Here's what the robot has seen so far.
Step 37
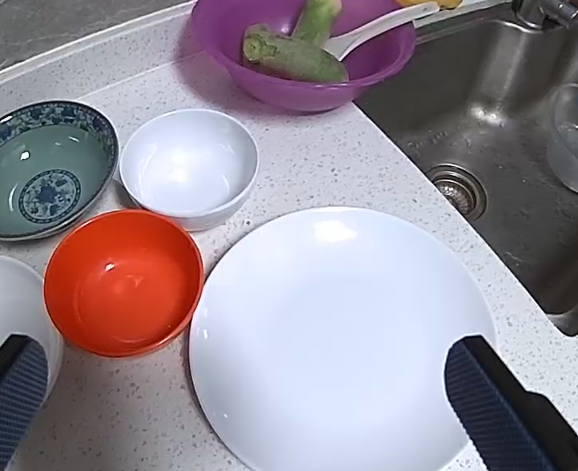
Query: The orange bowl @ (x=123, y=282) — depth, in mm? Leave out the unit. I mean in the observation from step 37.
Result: 362
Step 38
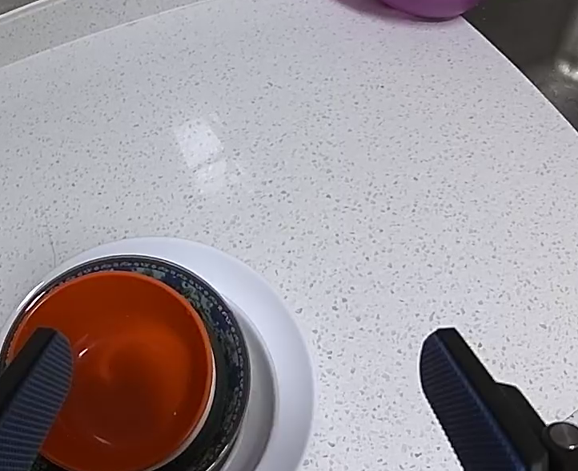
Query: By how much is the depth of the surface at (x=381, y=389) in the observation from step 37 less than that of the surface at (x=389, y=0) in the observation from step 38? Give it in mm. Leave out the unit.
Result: 171
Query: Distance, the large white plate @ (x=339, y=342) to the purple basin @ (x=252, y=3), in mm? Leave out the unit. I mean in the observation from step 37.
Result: 371
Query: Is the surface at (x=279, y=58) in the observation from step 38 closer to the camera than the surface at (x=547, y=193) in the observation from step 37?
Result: Yes.
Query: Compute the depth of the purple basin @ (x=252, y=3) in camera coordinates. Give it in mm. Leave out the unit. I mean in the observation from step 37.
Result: 499
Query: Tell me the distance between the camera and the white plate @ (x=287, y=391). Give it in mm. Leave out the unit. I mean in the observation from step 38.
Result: 298
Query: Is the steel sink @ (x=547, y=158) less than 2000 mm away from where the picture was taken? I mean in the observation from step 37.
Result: Yes.
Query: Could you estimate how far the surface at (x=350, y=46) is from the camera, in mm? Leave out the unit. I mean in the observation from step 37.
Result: 476
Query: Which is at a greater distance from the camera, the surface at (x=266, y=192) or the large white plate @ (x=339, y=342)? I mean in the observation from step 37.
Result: surface at (x=266, y=192)
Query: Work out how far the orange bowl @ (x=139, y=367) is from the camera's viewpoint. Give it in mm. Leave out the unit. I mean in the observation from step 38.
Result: 273
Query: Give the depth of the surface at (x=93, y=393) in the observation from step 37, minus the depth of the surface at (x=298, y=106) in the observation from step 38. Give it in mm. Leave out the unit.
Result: -132
